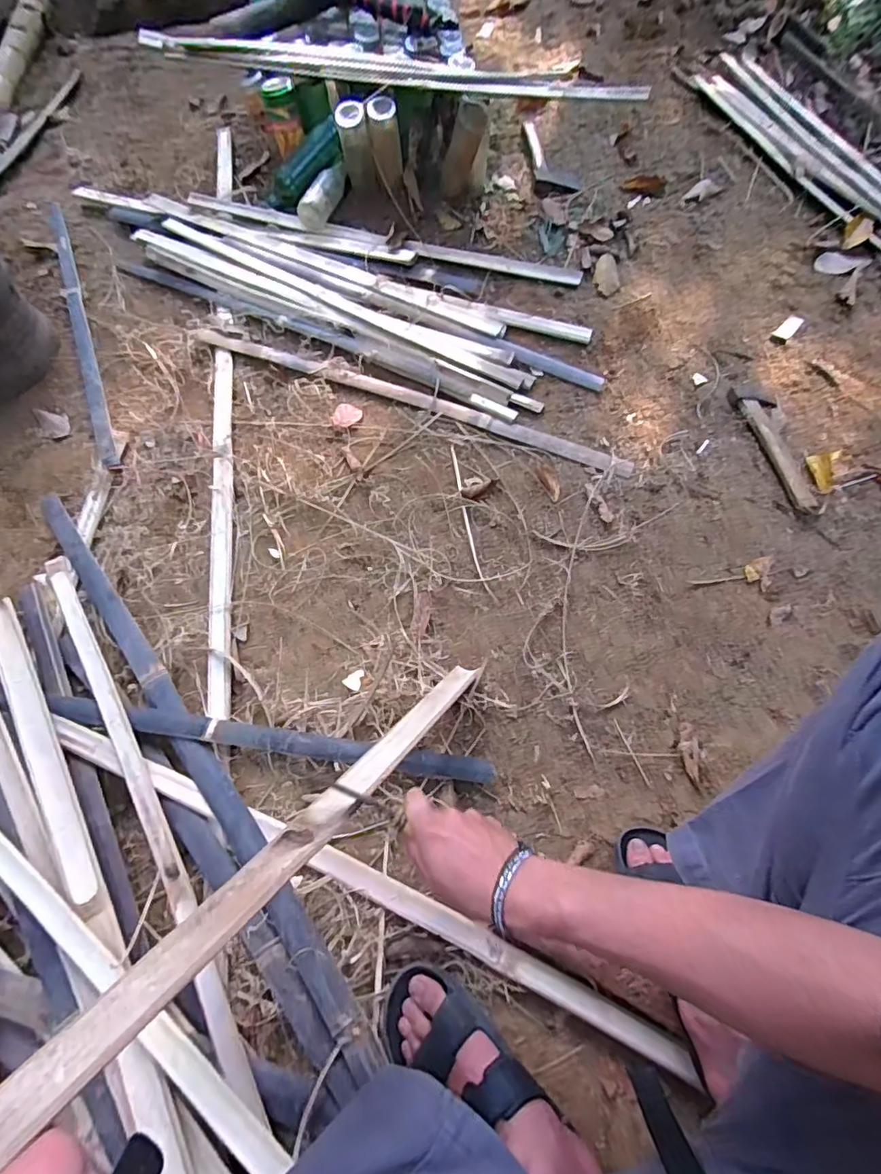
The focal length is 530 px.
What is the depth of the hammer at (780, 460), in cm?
92.5
